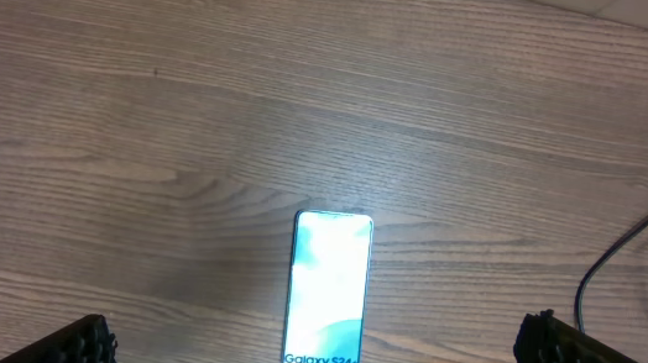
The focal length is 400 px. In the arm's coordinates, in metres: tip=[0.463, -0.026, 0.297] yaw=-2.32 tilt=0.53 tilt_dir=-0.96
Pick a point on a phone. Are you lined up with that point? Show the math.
Phone: pixel (330, 251)
Spot straight below the gripper: (271, 249)
Gap right in the image ≈ 0.058 m
Gap up in the image ≈ -0.001 m
Image right, in the arm's axes = (cos(yaw), sin(yaw)) = (cos(-2.32), sin(-2.32)) = (-0.681, -0.732)
Image up, in the arm's axes = (-sin(yaw), cos(yaw)) = (0.732, -0.681)
Move = gap right × image right + gap up × image up = 0.058 × (-0.681, -0.732) + (-0.001) × (0.732, -0.681) = (-0.040, -0.042) m
Goal = tip + move = (0.463, -0.026) + (-0.040, -0.042) = (0.423, -0.068) m
Distance to move = √((-0.040)² + (-0.042)²) = 0.058 m
Lined up (within 0.02 m)? 0.058 ≥ 0.02, so no
